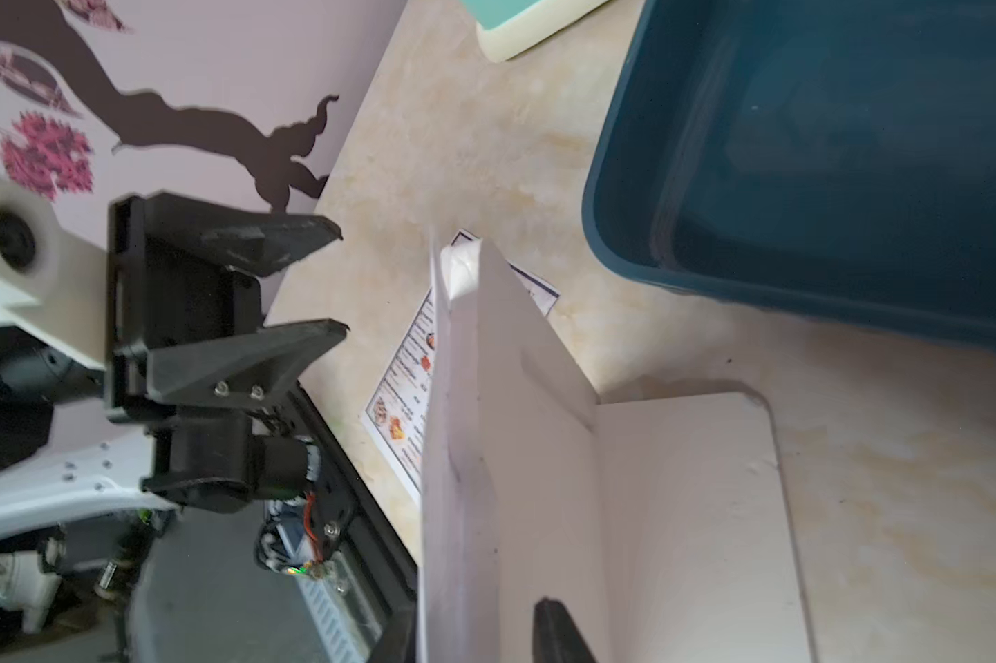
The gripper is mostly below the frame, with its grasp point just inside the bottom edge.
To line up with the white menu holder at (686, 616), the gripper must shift right.
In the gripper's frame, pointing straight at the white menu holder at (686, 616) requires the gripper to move down.
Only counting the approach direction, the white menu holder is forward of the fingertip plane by 4 inches.
